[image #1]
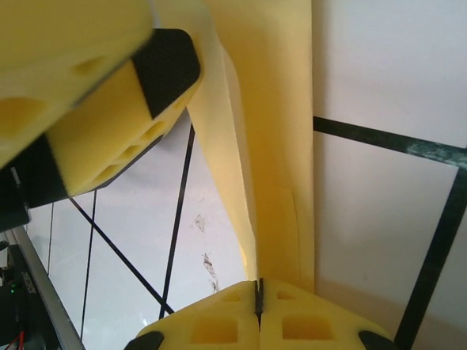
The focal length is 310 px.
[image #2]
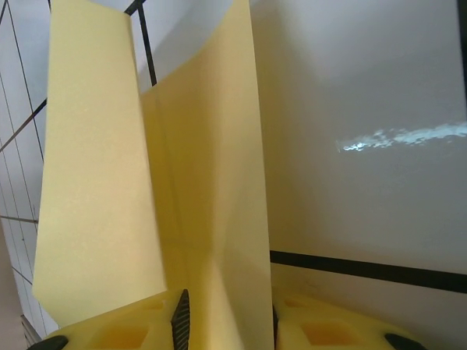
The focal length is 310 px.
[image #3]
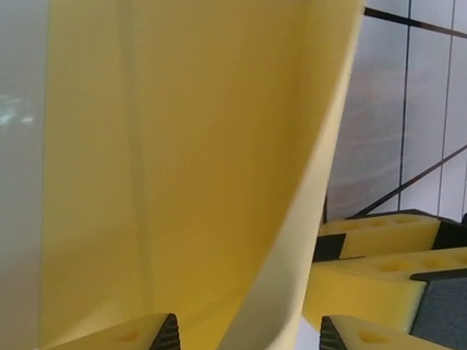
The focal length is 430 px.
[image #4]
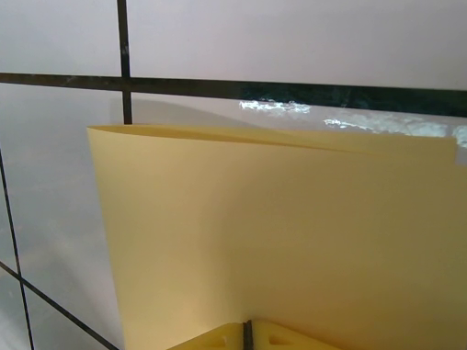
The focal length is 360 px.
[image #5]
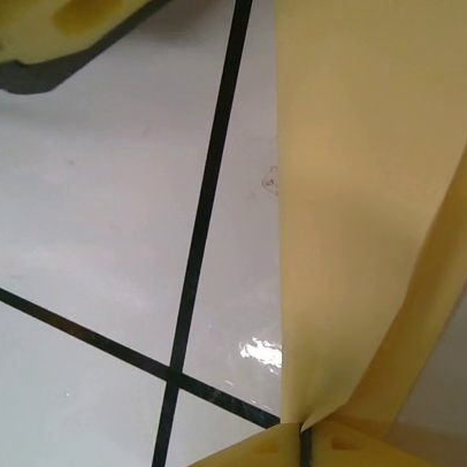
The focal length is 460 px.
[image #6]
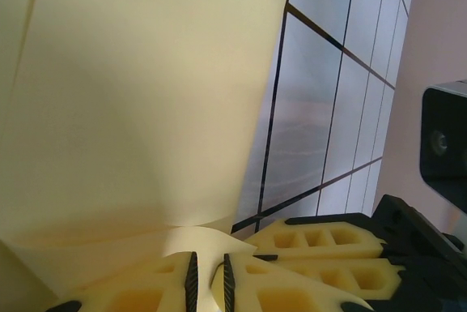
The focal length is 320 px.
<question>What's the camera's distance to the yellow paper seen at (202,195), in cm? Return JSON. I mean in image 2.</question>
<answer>{"answer_cm": 10.6}</answer>
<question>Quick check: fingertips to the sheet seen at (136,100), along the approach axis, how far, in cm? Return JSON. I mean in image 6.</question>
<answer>{"answer_cm": 1.2}</answer>
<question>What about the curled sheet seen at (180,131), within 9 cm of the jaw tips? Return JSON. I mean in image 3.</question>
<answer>{"answer": true}</answer>
